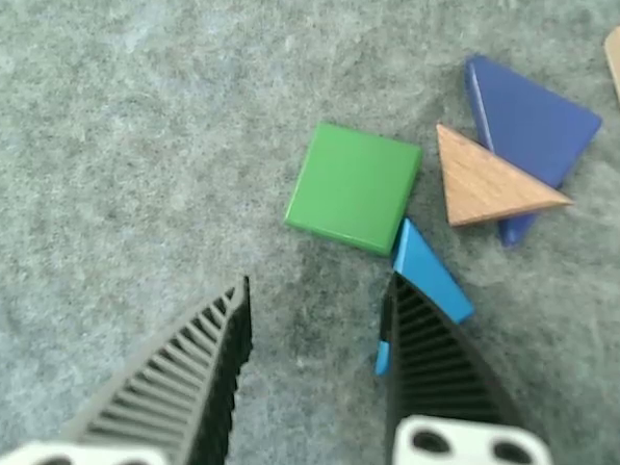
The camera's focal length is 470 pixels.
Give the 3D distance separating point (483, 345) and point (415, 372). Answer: about 5.3 centimetres
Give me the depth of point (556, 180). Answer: about 13.5 centimetres
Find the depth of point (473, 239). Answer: about 14.1 centimetres
